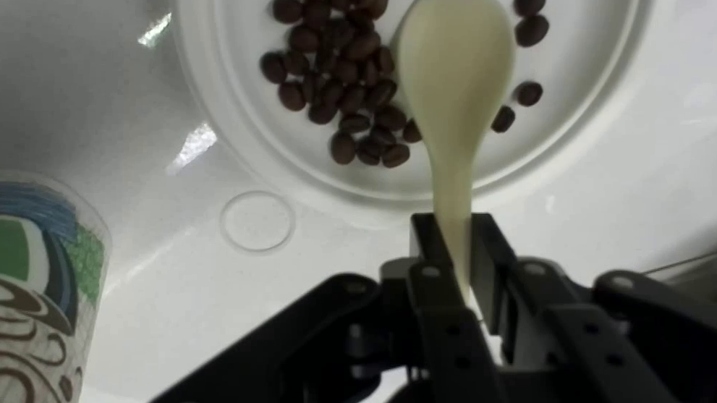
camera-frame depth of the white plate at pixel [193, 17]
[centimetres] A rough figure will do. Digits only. 16
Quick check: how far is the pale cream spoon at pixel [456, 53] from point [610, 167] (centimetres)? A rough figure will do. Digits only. 9
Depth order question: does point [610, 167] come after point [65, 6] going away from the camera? yes
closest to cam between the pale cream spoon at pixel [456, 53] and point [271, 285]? pale cream spoon at pixel [456, 53]
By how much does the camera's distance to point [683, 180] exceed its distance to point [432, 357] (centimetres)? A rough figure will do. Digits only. 13
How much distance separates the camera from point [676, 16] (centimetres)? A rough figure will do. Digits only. 18
